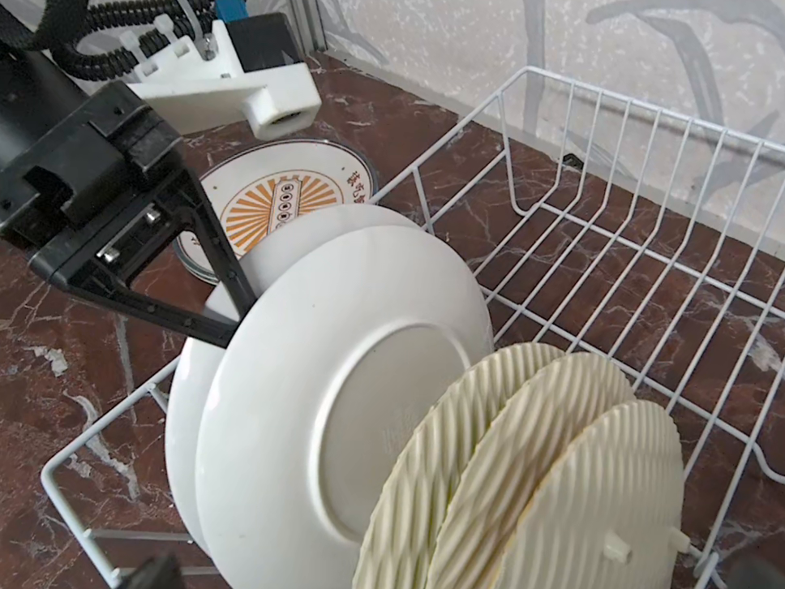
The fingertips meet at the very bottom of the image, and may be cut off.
### Looking at the image, is the plain white ceramic dish located at (366, 331) situated on the gripper's left or right? Reply in plain English.
Compared with the jaws, the plain white ceramic dish located at (366, 331) is off to the left.

### From the camera, how far is the plain white ceramic dish located at (366, 331), in centimetres? Reply in plain English.
The distance from the camera to the plain white ceramic dish located at (366, 331) is 26.5 cm.

